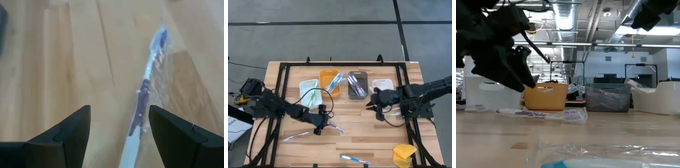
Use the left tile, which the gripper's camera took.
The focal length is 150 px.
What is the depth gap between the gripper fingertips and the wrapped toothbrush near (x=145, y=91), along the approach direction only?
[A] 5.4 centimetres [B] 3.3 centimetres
[A]
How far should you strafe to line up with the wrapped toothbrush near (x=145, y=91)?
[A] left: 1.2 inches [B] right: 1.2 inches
[B]
